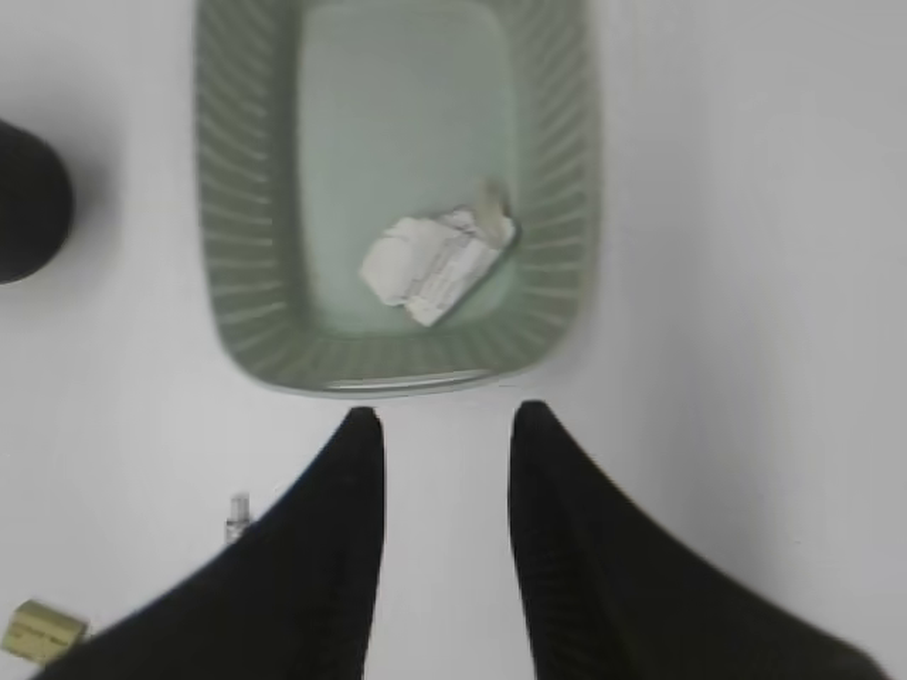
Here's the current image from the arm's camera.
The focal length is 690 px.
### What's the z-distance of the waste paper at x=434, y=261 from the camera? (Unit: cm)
About 34.0 cm.

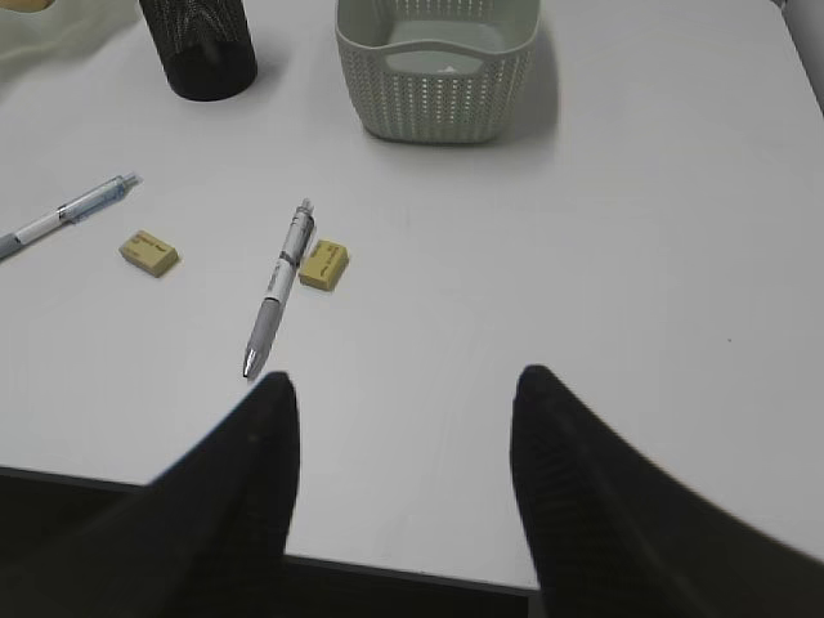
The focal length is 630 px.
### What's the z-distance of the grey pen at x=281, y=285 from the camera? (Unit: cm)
About 40.4 cm.

